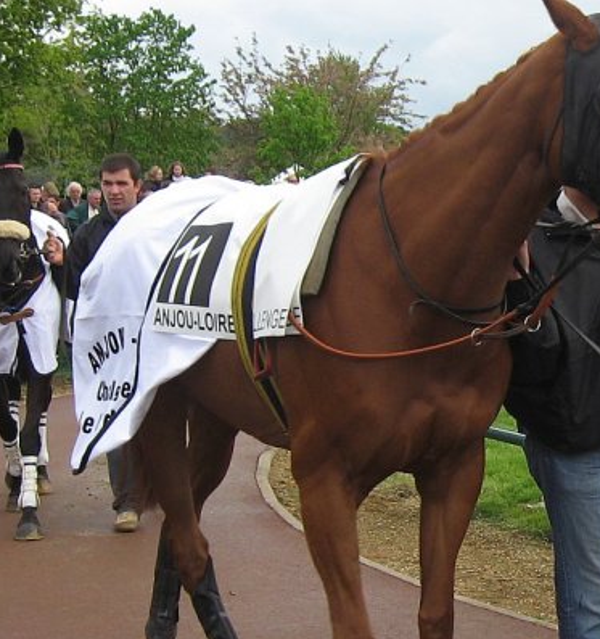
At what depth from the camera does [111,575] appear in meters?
6.52

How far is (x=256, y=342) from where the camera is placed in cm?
396

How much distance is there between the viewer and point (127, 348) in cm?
475

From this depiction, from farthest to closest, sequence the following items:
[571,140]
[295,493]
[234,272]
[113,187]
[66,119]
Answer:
[66,119] > [295,493] > [113,187] > [234,272] > [571,140]

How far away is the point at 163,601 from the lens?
15.9ft

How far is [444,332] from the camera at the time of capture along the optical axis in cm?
351

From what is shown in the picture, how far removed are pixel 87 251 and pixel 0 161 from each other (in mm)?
786

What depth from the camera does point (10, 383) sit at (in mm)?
8208

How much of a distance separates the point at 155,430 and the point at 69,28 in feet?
86.1

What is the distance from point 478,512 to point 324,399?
14.0 feet

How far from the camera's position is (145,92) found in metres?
21.9

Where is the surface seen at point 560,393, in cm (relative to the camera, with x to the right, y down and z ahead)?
(77, 22, 369)

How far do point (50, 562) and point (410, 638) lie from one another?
2.36 meters

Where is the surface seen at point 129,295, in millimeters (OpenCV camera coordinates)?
(-654, -92, 4870)

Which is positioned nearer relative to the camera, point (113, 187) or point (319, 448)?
point (319, 448)

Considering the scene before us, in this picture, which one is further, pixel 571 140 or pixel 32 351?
pixel 32 351

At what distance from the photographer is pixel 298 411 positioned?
3.76 metres

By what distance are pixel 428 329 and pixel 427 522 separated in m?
0.64

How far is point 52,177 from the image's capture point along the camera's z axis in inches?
909

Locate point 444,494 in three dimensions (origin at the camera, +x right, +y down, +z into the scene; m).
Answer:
(0.43, 0.53, 3.74)

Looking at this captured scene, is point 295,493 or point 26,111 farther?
point 26,111

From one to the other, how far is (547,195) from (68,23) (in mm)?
26466

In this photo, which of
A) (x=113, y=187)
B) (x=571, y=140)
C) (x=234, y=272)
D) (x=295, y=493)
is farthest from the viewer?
(x=295, y=493)
